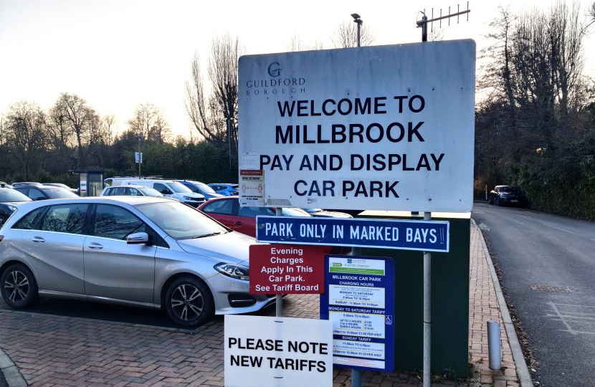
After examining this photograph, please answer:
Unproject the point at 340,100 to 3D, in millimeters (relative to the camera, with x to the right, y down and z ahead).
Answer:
(307, -667, 3553)

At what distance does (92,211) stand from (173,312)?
6.26 ft

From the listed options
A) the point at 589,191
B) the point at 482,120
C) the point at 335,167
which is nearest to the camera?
the point at 335,167

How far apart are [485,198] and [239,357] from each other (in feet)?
162

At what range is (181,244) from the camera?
20.2ft

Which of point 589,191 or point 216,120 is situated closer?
point 589,191

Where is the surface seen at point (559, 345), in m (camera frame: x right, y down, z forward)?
(3.08, 1.78, 5.80)

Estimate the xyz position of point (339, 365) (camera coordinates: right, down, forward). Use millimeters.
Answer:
(305, 1248, 3592)

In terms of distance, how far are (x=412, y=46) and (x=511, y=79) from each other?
33755 millimetres

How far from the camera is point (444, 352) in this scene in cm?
448

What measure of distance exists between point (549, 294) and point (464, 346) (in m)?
4.79

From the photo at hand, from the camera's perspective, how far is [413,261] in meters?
4.53

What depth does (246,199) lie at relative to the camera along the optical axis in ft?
12.2

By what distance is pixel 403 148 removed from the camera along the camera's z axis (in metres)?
3.42

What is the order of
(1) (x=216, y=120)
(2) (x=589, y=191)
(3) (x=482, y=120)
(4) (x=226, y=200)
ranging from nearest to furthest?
(4) (x=226, y=200)
(2) (x=589, y=191)
(3) (x=482, y=120)
(1) (x=216, y=120)

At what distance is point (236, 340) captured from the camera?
369cm

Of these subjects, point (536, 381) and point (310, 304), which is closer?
point (536, 381)

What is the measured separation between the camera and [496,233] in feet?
58.3

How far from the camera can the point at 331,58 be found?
3572 mm

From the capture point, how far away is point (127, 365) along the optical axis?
4863 mm

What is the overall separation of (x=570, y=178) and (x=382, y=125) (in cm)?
2792

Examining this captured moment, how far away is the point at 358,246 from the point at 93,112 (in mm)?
55123

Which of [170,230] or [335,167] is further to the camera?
[170,230]
